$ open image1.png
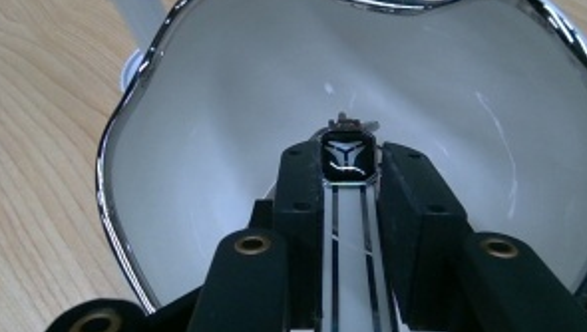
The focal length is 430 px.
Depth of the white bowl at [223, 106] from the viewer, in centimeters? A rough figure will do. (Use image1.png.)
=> roughly 15 centimetres
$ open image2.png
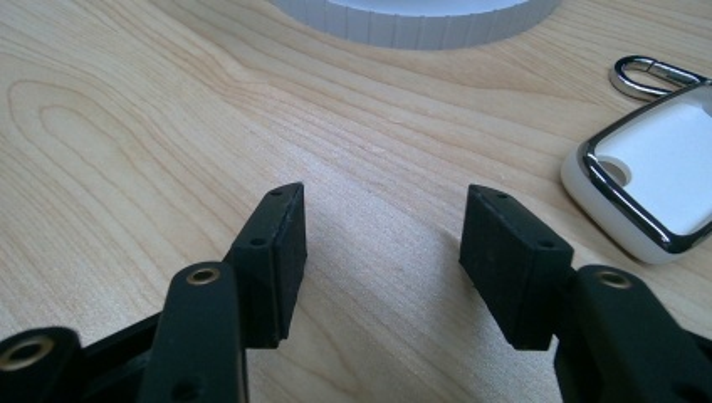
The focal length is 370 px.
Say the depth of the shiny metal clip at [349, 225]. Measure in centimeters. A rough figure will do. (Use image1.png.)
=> roughly 10 centimetres
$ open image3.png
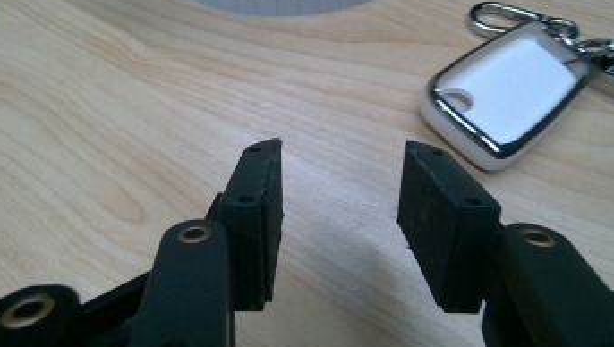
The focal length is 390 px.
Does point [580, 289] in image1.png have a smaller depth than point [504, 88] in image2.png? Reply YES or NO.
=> YES
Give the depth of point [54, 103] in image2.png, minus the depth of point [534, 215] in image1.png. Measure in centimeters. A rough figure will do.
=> 3 centimetres
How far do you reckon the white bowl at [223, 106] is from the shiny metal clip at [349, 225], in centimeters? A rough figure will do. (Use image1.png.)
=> roughly 7 centimetres
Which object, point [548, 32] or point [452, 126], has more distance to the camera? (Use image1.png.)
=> point [452, 126]
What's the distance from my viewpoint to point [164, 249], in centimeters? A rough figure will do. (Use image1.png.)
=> roughly 13 centimetres
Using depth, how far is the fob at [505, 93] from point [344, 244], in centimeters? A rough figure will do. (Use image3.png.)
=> roughly 8 centimetres
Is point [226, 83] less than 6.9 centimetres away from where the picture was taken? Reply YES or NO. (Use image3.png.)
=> NO
